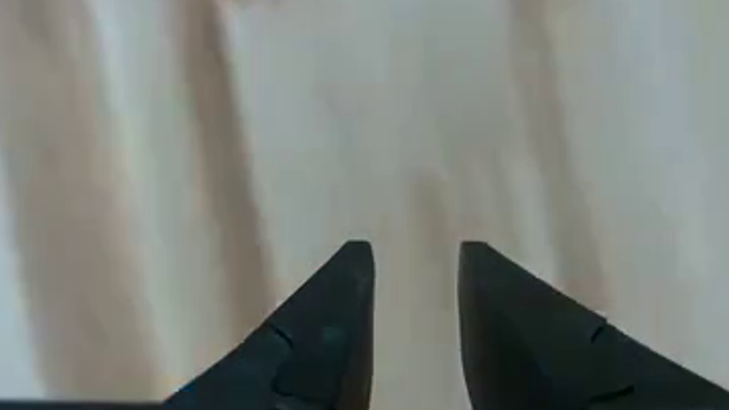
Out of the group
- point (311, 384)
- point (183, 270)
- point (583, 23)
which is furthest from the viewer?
point (183, 270)

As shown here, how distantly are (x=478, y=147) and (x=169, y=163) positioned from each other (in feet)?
0.328

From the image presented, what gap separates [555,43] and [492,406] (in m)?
0.139

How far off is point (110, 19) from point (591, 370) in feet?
0.653

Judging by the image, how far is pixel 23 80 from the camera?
8.68 inches

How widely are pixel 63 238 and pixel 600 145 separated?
17.7cm

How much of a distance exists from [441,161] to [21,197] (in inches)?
5.63

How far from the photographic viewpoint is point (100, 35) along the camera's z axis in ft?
0.707

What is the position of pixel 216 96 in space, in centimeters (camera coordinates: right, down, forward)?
(-4.8, -3.5, 21.2)

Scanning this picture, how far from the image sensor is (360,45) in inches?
8.05

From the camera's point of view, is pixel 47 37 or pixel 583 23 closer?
pixel 583 23

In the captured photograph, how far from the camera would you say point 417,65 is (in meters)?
0.202

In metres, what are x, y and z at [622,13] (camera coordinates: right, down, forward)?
(0.077, -0.057, 0.193)

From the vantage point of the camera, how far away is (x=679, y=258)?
19.6 centimetres

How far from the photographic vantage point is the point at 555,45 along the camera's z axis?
0.196 meters

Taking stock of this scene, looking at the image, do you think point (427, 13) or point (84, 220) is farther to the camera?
point (84, 220)

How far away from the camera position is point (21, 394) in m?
0.229

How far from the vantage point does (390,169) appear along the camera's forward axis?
0.206 metres

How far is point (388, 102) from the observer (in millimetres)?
205

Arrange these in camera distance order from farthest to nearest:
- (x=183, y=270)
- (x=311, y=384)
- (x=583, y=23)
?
(x=183, y=270) → (x=583, y=23) → (x=311, y=384)

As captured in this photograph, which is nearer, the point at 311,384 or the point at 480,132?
the point at 311,384

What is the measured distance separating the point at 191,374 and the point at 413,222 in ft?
0.292

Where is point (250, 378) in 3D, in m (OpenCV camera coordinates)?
(-0.011, 0.016, 0.063)
